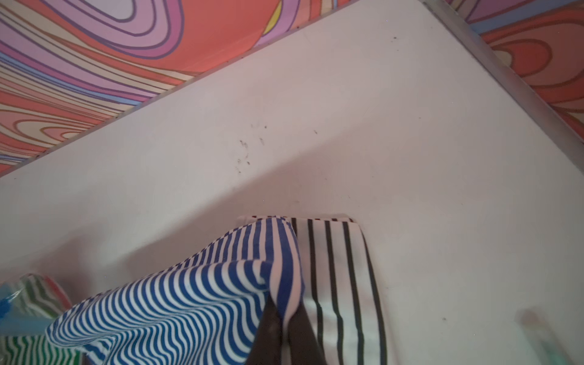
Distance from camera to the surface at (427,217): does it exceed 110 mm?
yes
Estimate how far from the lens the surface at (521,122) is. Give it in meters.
About 0.217 m from the camera.
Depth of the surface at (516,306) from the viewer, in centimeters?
The depth is 16.9 cm.
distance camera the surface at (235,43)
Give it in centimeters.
It's 36.1 cm away.
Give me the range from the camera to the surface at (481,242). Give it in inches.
About 7.4 in from the camera.
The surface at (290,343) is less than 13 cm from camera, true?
yes
